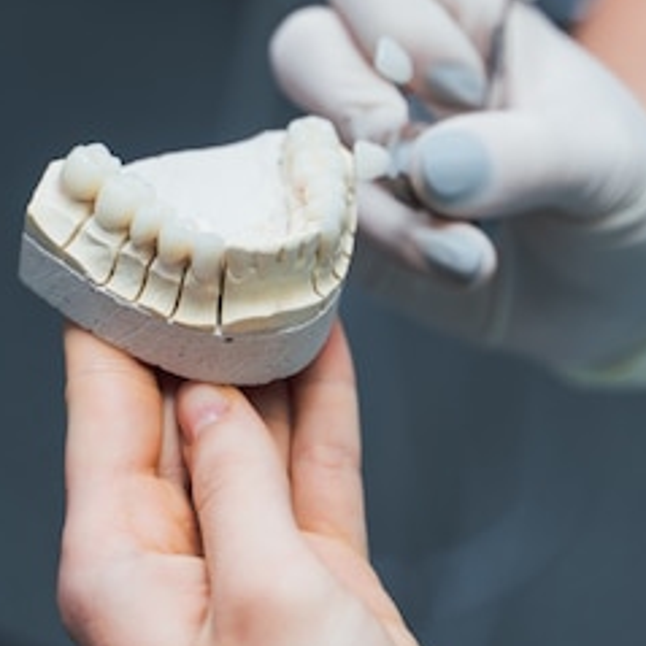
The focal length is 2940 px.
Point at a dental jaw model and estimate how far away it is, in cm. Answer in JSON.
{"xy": [201, 250], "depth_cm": 56.5}
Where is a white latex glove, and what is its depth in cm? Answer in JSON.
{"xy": [514, 166], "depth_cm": 62.0}
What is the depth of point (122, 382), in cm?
56.8
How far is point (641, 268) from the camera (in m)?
0.684
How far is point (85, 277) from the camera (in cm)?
57.0
